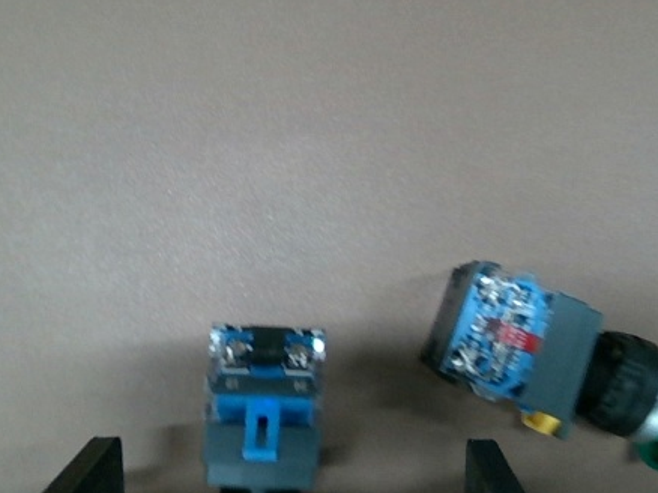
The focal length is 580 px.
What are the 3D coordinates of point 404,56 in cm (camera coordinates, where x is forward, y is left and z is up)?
(19.9, -2.6, 6.6)

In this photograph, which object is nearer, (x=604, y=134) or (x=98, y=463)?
(x=98, y=463)

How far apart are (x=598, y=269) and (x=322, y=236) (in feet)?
0.309

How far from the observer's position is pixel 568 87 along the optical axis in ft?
0.663

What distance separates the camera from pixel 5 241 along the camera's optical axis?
18.3cm

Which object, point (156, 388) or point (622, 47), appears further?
point (622, 47)

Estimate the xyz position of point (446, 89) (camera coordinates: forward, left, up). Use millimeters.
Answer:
(199, -41, 54)

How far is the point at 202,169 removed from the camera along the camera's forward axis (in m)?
0.190

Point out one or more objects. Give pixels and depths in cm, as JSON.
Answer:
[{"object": "green-capped button", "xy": [577, 368], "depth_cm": 16.3}, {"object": "bluish block", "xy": [262, 429], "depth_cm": 15.0}]

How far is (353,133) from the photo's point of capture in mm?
195

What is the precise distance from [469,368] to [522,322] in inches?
0.77

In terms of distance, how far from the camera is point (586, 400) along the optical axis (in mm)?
171

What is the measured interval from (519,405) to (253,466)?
0.074 metres

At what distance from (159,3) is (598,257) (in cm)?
17.2

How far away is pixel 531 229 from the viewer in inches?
7.71

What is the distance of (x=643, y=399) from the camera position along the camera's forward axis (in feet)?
0.549

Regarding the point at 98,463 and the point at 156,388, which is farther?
the point at 156,388

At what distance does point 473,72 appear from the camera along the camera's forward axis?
0.657ft
